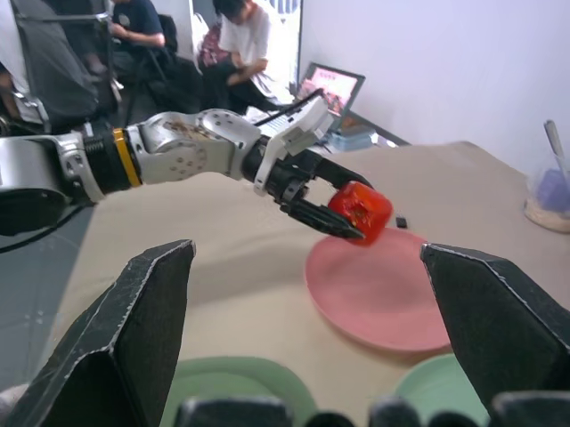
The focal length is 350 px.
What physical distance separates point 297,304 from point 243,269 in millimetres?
83

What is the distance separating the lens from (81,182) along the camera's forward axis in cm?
31.7

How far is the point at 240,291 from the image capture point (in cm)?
40.1

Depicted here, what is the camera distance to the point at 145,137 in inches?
13.03

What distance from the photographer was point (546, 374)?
0.06 metres

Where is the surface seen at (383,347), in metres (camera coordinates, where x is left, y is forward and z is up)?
(-0.095, 0.331, -0.126)

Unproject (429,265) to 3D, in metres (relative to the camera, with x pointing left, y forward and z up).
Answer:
(-0.042, 0.100, -0.015)

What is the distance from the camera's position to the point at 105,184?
0.33 m

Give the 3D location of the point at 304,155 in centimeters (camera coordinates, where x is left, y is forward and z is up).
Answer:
(-2.3, 36.6, 6.0)

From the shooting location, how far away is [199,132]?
13.57 inches

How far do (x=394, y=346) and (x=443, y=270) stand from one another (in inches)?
10.66

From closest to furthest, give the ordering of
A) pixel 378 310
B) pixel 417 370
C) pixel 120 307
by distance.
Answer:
pixel 120 307 < pixel 417 370 < pixel 378 310

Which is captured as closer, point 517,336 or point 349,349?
point 517,336

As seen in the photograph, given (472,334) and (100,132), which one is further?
(100,132)

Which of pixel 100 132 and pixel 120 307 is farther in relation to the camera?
pixel 100 132

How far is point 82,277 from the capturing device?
0.41 m

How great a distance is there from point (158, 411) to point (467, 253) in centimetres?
7.6

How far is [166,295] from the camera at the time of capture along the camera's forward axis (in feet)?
0.26

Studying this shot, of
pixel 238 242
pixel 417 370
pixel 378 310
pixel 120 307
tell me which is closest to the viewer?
pixel 120 307

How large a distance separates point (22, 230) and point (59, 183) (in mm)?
50

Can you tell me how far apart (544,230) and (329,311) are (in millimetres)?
398

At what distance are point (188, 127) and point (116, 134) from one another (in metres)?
0.07

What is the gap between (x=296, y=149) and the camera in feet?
1.11
